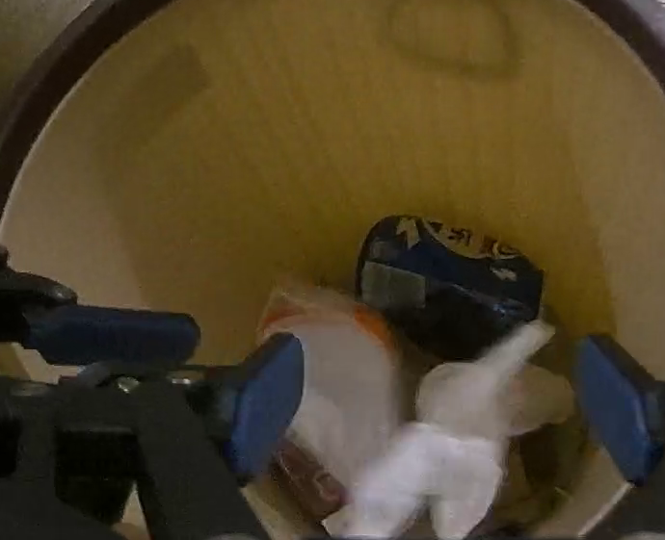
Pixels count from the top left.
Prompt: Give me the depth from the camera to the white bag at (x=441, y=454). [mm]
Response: around 274 millimetres

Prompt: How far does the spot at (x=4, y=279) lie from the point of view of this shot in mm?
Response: around 188 millimetres

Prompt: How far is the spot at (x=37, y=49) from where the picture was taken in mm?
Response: around 331 millimetres

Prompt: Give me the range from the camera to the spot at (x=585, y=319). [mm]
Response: around 351 millimetres

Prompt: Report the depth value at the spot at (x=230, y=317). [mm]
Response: around 389 millimetres

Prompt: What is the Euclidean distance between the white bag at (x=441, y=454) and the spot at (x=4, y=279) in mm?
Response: around 173 millimetres

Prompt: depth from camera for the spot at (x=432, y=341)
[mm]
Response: around 398 millimetres

